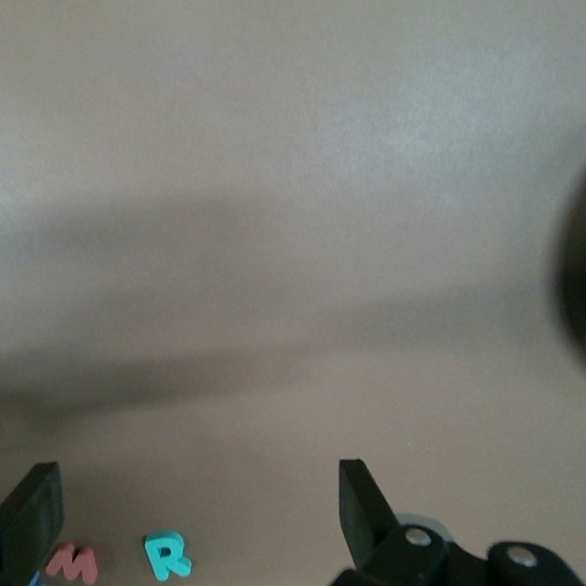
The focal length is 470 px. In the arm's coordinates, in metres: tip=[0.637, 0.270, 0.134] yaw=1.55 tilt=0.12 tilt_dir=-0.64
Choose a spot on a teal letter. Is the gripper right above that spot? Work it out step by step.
Teal letter: pixel (165, 546)
Going straight down, the gripper lands at: (228, 342)
Error right in the image ~ -0.045 m
Error up in the image ~ -0.147 m
Image right, in the arm's axes = (cos(yaw), sin(yaw)) = (cos(1.55), sin(1.55)) = (0.021, 1.000)
Image up, in the arm's axes = (-sin(yaw), cos(yaw)) = (-1.000, 0.021)
Move = error right * image right + error up * image up = -0.045 * (0.021, 1.000) + (-0.147) * (-1.000, 0.021) = (0.146, -0.048) m
New position = tip + move = (0.637, 0.270) + (0.146, -0.048) = (0.783, 0.222) m
Distance to move = sqrt(0.146**2 + (-0.048)**2) = 0.154 m
Lined up (within 0.02 m)? 0.154 >= 0.02, so no
